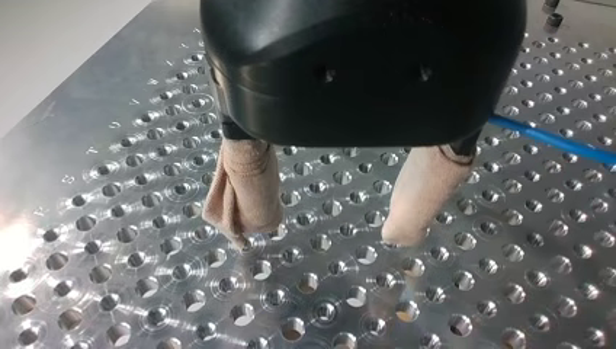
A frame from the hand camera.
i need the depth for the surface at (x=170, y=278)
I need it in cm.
I'd say 17.9 cm.
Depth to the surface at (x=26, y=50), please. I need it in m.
Somewhere near 0.278 m.
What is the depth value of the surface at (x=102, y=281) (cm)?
Maybe 17.7 cm.
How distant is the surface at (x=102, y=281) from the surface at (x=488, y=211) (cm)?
Just about 17.1 cm.
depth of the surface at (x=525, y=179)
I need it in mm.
Estimated at 220 mm.
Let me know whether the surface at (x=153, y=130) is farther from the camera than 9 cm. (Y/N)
Y.
